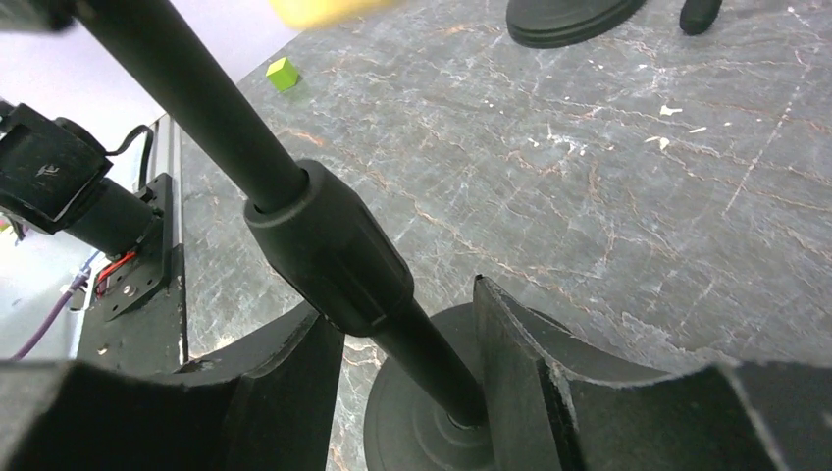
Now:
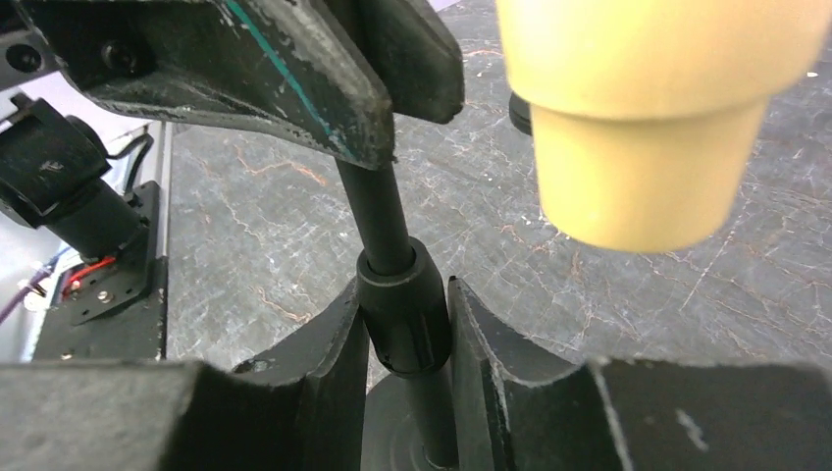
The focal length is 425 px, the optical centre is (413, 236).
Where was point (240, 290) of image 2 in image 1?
[249, 266]
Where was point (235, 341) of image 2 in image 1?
[248, 317]
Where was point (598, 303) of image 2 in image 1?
[621, 221]
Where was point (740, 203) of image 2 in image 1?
[797, 72]
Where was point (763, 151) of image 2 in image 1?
[826, 2]
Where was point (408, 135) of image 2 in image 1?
[402, 77]
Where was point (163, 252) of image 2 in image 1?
[179, 240]
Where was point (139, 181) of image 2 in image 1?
[153, 175]
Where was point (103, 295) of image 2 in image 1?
[127, 289]
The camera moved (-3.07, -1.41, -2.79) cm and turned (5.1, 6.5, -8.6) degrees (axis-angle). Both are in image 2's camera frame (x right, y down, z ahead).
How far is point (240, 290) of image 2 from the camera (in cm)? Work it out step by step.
Same point in image 1: (249, 266)
Lens distortion: small
Without the rotation = (249, 266) rotated by (-5.1, -6.5, 8.6) degrees = (184, 277)
Parallax in x = 184 - 240 = -56 px
Pixels from centre = 184 - 413 = -229 px
Depth = (focal length * move right - pixels from centre * move ahead) / parallax = (425 * (-3.07) - (-229) * (-2.79)) / (-56) = (-1304.75 - 638.91) / (-56) = -1943.66 / (-56) = 34.7 cm
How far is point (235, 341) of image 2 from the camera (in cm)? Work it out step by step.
Same point in image 1: (248, 317)
Lens distortion: small
Without the rotation = (248, 317) rotated by (-5.1, -6.5, 8.6) degrees = (172, 331)
Parallax in x = 172 - 235 = -63 px
Pixels from centre = 172 - 413 = -241 px
Depth = (focal length * move right - pixels from centre * move ahead) / parallax = (425 * (-3.07) - (-241) * (-2.79)) / (-63) = (-1304.75 - 672.39) / (-63) = -1977.14 / (-63) = 31.4 cm
